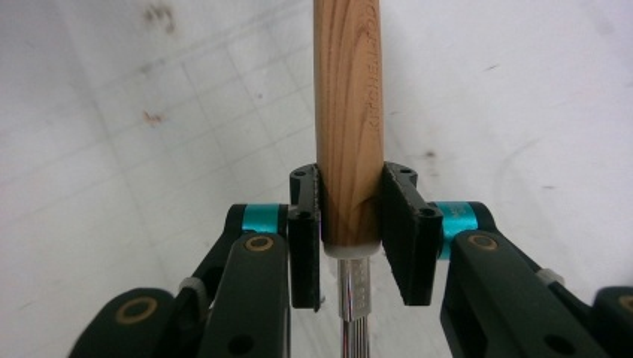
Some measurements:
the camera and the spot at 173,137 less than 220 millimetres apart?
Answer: Yes.
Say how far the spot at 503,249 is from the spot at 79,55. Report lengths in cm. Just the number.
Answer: 21
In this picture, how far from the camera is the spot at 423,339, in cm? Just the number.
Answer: 14
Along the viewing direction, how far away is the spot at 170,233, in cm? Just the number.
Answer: 15
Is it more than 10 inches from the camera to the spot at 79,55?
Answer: No.
